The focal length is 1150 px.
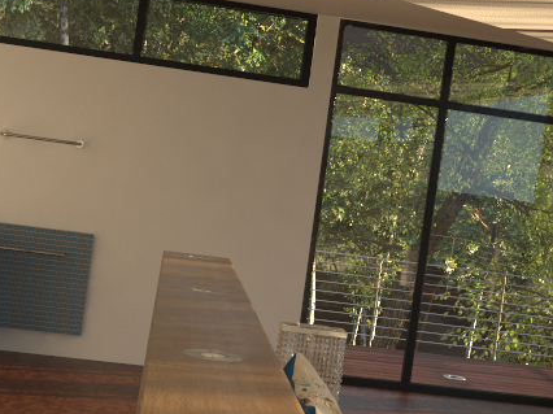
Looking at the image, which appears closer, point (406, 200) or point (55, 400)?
point (55, 400)

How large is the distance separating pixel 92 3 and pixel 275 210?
71.6 inches

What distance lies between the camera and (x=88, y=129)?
7.58 metres

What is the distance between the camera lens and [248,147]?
25.2 feet

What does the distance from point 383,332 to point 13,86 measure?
2.97 metres

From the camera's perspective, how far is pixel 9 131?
7541mm

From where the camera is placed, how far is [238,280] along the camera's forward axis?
14.4 ft

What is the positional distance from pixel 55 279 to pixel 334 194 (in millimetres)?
1940

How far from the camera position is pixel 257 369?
8.36ft

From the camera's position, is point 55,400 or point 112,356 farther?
point 112,356

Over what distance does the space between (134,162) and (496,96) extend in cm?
253

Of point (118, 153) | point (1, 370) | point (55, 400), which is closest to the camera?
point (55, 400)

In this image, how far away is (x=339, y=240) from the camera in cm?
786

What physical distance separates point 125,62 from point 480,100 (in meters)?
2.43

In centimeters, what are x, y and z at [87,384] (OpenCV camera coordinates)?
(-111, 105, 685)

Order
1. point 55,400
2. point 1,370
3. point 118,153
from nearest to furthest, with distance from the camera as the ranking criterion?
point 55,400
point 1,370
point 118,153

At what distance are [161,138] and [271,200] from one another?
2.75 ft

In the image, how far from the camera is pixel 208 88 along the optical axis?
301 inches

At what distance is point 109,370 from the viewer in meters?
7.37

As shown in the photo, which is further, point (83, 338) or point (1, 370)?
point (83, 338)

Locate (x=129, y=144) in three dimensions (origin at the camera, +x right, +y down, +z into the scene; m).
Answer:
(-0.96, -0.41, 7.61)

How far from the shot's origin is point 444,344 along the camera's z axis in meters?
7.96

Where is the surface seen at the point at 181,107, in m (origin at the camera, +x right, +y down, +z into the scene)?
(-0.63, -0.66, 7.63)
